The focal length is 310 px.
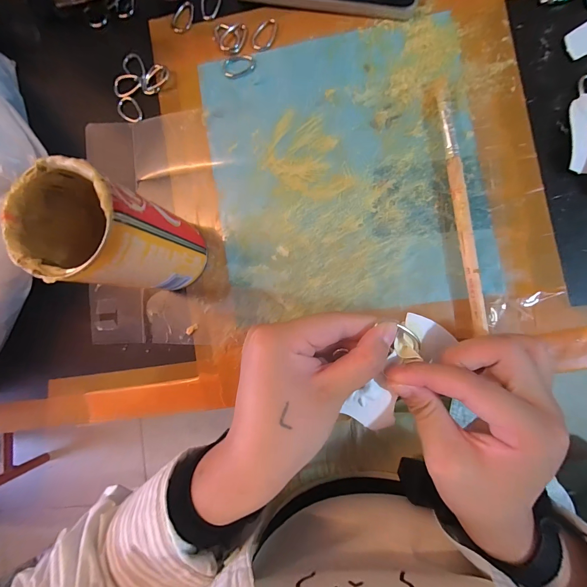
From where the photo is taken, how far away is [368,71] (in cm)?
25.8

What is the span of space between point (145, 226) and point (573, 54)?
345 mm

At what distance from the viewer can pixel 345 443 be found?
1.101 ft

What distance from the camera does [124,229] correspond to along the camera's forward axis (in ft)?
0.528

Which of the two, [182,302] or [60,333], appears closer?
[182,302]

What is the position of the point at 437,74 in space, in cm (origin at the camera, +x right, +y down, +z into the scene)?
(11.9, -18.0, 25.1)

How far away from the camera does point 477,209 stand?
243 millimetres

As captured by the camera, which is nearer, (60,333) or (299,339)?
(299,339)

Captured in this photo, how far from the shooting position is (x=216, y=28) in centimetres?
27.6

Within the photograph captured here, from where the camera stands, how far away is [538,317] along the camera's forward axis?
0.785 ft

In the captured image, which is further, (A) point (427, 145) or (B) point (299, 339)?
(A) point (427, 145)

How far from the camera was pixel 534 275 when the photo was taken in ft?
0.790

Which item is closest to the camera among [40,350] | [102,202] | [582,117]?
[102,202]

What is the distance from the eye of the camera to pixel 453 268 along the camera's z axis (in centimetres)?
24.6

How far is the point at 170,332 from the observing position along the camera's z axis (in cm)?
27.2

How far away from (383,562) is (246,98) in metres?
0.381

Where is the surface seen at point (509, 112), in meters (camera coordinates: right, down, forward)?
(0.173, -0.146, 0.245)

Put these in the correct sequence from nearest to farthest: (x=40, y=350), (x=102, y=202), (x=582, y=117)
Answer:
(x=102, y=202), (x=582, y=117), (x=40, y=350)

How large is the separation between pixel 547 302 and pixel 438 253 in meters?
0.091

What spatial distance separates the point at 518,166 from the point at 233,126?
0.237 metres

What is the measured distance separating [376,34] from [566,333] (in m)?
0.288

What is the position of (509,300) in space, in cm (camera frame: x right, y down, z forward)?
(17.0, 0.5, 24.0)

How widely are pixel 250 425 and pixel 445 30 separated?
1.105 ft
